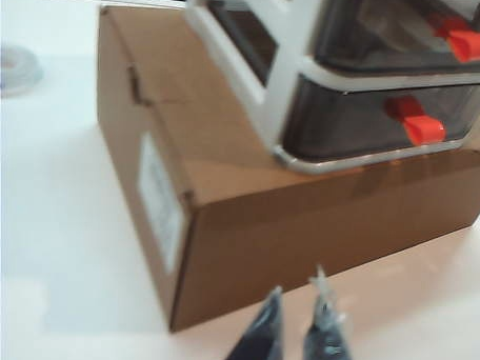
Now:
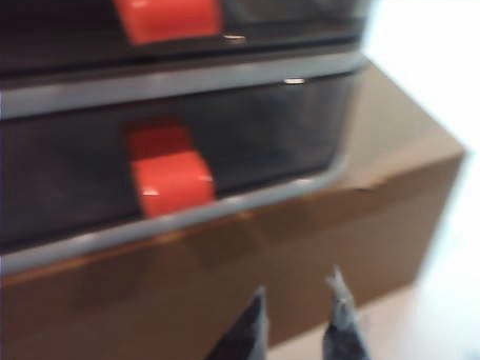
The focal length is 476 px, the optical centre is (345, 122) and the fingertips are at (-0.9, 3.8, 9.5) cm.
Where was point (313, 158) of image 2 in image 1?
[457, 128]
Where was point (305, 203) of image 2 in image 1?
[450, 154]
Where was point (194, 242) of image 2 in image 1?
[403, 167]
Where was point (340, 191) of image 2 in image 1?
[466, 150]
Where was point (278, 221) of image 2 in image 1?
[436, 163]
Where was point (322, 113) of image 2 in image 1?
[460, 103]
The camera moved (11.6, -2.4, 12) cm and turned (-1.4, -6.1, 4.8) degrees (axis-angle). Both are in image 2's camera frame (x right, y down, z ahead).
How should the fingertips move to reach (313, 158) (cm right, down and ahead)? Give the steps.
Same point in image 1: (457, 128)
Lens distortion: small
With the camera's turn undone = (457, 128) rotated by (1.4, 6.1, -4.8) degrees = (512, 105)
Shift in x = 512 - 313 = 199 px
Pixels from centre = 512 - 345 = 167 px
Depth = (focal length × move right - pixels from centre × move ahead) / shift = (476 × 11.6 - 167 × 12) / 199 = (5521.6 - 2004) / 199 = 3517.6 / 199 = 17.7 cm
Right of the camera = (x - centre x) × depth / focal length = (313 - 345) × 17.7 / 476 = -1.2 cm
Down from the camera = (y - centre y) × depth / focal length = (158 - 122) × 17.7 / 476 = 1.3 cm
From the fingertips = (right, down, depth) - fingertips = (-1.2, 1.3, 17.7) - (-0.9, 3.8, 9.5) = (-0.3, -2.5, 8.2) cm
Between the fingers? no
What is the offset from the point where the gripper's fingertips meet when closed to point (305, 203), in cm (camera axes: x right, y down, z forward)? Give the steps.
Same point in image 1: (450, 154)
Lens distortion: small
With the camera's turn undone = (450, 154) rotated by (1.4, 6.1, -4.8) degrees = (506, 132)
Shift in x = 506 - 305 = 201 px
Pixels from centre = 506 - 345 = 161 px
Depth = (focal length × move right - pixels from centre × move ahead) / shift = (476 × 11.6 - 161 × 12) / 201 = (5521.6 - 1932) / 201 = 3589.6 / 201 = 17.9 cm
Right of the camera = (x - centre x) × depth / focal length = (305 - 345) × 17.9 / 476 = -1.5 cm
Down from the camera = (y - centre y) × depth / focal length = (203 - 122) × 17.9 / 476 = 3.0 cm
From the fingertips = (right, down, depth) - fingertips = (-1.5, 3.0, 17.9) - (-0.9, 3.8, 9.5) = (-0.6, -0.8, 8.4) cm
Between the fingers? no
